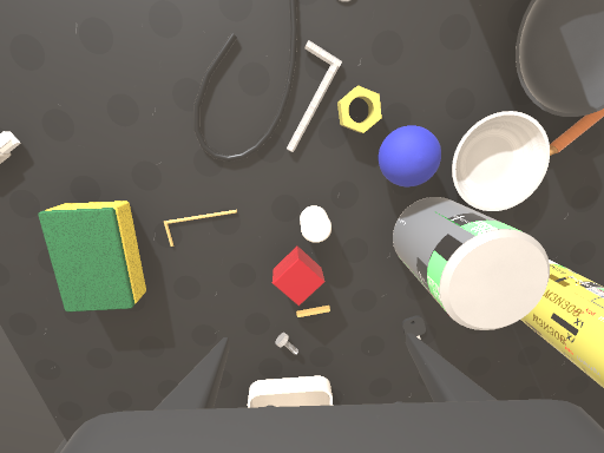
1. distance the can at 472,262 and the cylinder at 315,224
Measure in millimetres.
approx. 123 mm
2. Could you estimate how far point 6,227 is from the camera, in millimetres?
approx. 301 mm
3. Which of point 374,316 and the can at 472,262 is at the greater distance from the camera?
point 374,316
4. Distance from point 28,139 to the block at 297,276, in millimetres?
approx. 258 mm
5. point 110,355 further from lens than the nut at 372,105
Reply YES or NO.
YES
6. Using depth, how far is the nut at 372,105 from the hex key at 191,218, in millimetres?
approx. 187 mm
